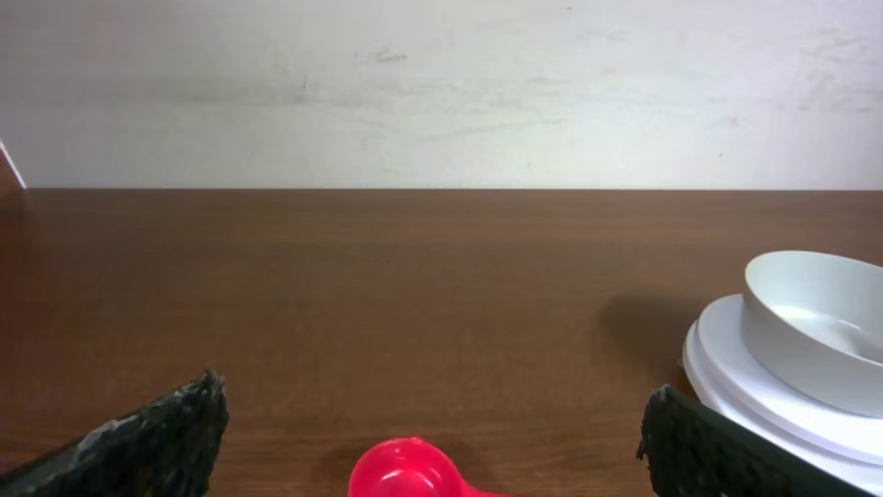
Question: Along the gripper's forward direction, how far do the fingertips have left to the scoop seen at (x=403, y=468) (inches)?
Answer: 3.7 inches

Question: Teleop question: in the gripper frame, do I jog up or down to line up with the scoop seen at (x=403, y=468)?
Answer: down

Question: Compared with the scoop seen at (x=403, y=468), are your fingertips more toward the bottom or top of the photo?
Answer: top

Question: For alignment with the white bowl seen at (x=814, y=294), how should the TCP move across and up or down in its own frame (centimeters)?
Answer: 27.0 centimeters to the right, 9.8 centimeters down

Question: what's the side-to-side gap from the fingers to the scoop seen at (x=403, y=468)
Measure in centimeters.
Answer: 2.0 centimeters to the left

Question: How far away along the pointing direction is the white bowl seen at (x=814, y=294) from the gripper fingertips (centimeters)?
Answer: 20.4 centimeters

